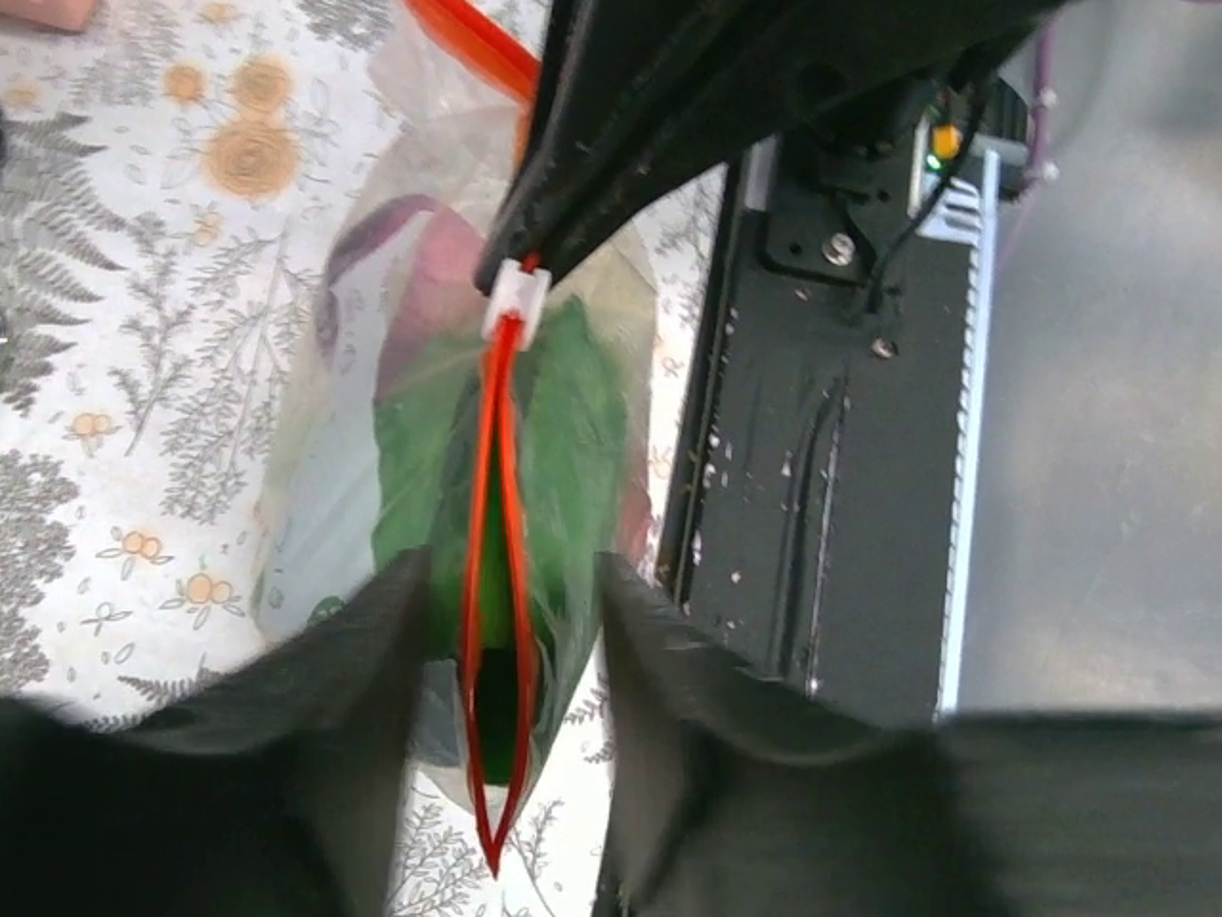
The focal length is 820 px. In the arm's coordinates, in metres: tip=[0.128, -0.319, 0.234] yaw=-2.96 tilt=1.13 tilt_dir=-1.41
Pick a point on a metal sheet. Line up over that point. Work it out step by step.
Metal sheet: at (1150, 558)
Going straight down, the gripper lands at: (509, 570)
Gap right in the picture: about 0.312 m
Gap up in the picture: about 0.038 m
Picture right, in the arm's axes = (cos(yaw), sin(yaw)) = (cos(-2.96), sin(-2.96)) = (-0.984, -0.181)
Picture up, in the arm's axes = (-sin(yaw), cos(yaw)) = (0.181, -0.984)
Move = gap right * picture right + gap up * picture up = 0.312 * (-0.984, -0.181) + 0.038 * (0.181, -0.984) = (-0.300, -0.094) m
Goal = tip + move = (0.128, -0.319) + (-0.300, -0.094) = (-0.172, -0.413) m
Length of the move = sqrt((-0.300)^2 + (-0.094)^2) = 0.314 m
Lined up before the move (within 0.02 m)? 0.314 >= 0.02, so no
